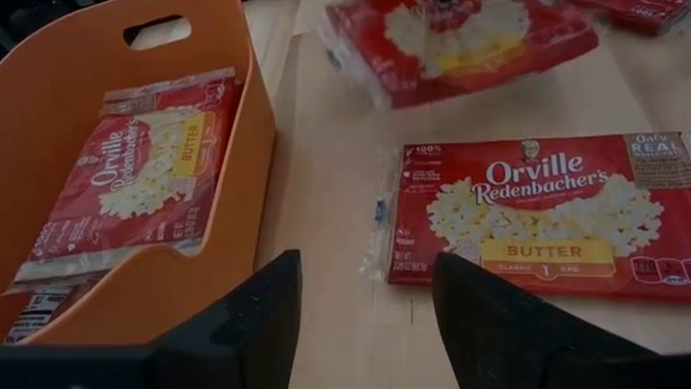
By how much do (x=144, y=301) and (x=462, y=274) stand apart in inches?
4.93

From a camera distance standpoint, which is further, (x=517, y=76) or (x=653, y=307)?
(x=517, y=76)

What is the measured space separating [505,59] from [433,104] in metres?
0.068

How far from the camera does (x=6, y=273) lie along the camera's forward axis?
0.259 metres

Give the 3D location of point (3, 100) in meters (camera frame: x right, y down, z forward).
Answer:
(-0.241, -0.066, 0.280)

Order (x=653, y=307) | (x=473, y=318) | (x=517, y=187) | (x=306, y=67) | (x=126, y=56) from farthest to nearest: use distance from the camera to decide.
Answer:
(x=306, y=67)
(x=126, y=56)
(x=517, y=187)
(x=653, y=307)
(x=473, y=318)

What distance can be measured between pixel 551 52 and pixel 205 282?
25.2 centimetres

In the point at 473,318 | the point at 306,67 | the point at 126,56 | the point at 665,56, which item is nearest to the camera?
the point at 473,318

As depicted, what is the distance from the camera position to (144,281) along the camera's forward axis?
152mm

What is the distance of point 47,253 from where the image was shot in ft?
0.773

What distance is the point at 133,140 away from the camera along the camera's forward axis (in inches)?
11.40

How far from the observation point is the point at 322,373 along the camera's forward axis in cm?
21.3

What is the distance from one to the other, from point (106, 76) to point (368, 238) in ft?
0.875

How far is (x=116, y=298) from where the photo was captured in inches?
5.62

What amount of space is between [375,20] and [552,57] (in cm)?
11.8

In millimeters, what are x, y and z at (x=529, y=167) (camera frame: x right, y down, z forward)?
(111, -16, 248)

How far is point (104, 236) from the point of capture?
233mm

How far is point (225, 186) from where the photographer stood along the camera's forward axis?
0.216 meters

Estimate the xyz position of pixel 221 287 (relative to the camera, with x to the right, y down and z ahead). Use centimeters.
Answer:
(-6.3, 4.7, 20.5)

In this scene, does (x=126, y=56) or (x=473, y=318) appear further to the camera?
(x=126, y=56)

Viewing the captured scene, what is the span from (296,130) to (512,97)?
171mm

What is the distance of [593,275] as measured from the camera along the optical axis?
0.660 ft

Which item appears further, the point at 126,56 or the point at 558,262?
the point at 126,56
